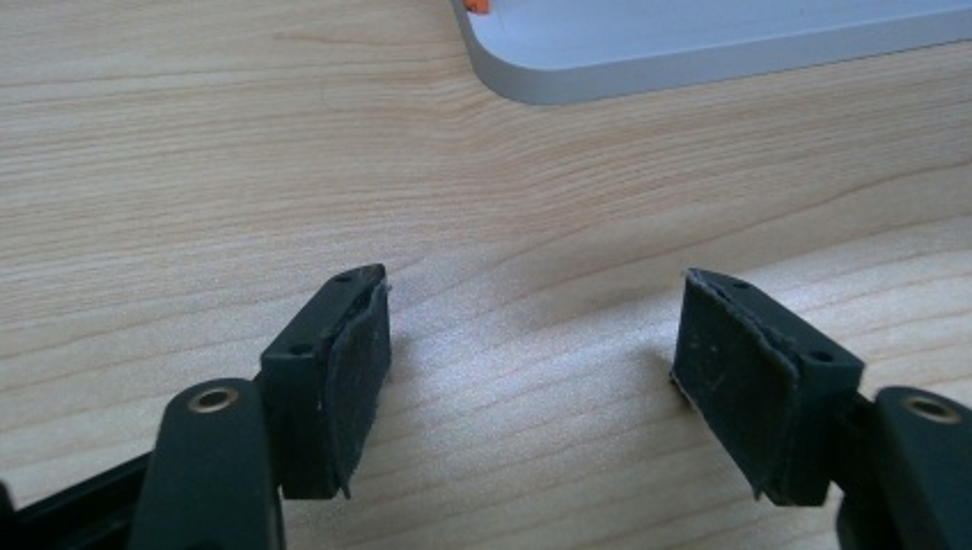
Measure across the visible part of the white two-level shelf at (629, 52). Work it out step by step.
Real size ≈ 13.8 cm
Edge pixels: (468, 52), (897, 52)
Size in pixels = 897 − 468 = 429 px
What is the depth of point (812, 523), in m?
0.085
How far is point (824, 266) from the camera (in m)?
0.120
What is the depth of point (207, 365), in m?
0.107
